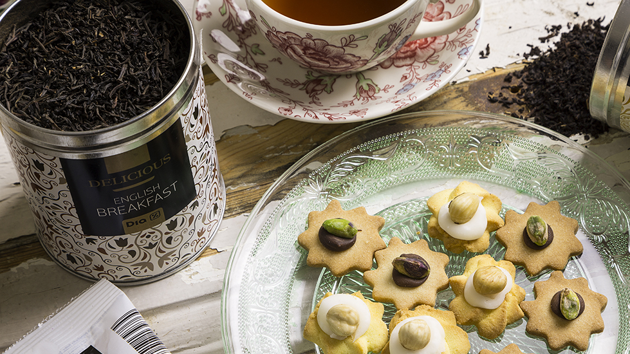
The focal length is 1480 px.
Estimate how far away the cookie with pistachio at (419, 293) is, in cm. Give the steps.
Endpoints: (363, 276), (447, 276)
Real size ≈ 4.1 cm
Size in the image = 447 - 363 = 84 px
Distance = focal length · real size / size in the image = 1480 · 4.1 / 84 = 72.2 cm
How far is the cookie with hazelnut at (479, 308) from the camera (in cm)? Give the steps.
Endpoints: (488, 254), (488, 339)
Real size ≈ 4.1 cm
Size in the image = 339 - 254 = 85 px
Distance = focal length · real size / size in the image = 1480 · 4.1 / 85 = 71.4 cm
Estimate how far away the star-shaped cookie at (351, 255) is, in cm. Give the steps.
Endpoints: (298, 243), (385, 244)
Real size ≈ 4.3 cm
Size in the image = √((385 - 298)² + (244 - 243)²) = 87 px
Distance = focal length · real size / size in the image = 1480 · 4.3 / 87 = 73.1 cm
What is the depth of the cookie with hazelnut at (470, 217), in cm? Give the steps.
Endpoints: (427, 223), (504, 223)
Real size ≈ 3.8 cm
Size in the image = 504 - 427 = 77 px
Distance = focal length · real size / size in the image = 1480 · 3.8 / 77 = 73.0 cm
